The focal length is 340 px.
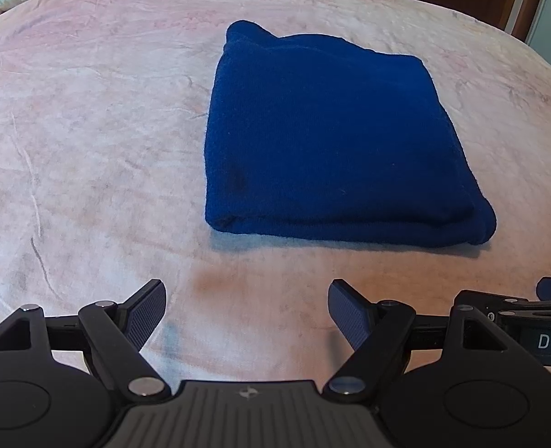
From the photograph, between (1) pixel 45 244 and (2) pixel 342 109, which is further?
(2) pixel 342 109

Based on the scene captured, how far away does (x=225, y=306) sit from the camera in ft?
0.594

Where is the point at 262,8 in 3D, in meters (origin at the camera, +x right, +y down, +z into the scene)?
(-0.015, -0.337, 0.462)

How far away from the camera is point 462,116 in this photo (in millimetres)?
339

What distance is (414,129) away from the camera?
0.241 m

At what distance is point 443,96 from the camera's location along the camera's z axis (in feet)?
1.184

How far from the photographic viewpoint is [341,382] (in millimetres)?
64

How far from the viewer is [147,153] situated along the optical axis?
24.0cm

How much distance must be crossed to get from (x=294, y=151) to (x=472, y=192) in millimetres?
137

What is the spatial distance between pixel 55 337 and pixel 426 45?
0.597 meters

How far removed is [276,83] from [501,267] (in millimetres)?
226

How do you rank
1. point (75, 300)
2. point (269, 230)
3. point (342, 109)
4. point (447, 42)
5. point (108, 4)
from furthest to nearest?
point (447, 42), point (108, 4), point (342, 109), point (269, 230), point (75, 300)

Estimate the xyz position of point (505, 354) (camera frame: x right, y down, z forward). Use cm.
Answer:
(5.6, 3.2, 6.4)

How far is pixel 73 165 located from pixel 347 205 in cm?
20.0

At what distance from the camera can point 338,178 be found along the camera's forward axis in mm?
216

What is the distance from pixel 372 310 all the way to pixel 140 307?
0.259 ft

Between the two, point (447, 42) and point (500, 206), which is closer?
point (500, 206)

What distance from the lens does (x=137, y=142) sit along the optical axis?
24.6 centimetres

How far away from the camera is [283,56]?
28.8 cm

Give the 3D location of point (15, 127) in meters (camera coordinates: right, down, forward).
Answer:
(-0.237, -0.086, 0.239)

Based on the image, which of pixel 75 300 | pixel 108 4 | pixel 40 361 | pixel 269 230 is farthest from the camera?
pixel 108 4

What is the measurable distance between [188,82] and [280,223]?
188mm

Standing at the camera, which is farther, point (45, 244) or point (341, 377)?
point (45, 244)
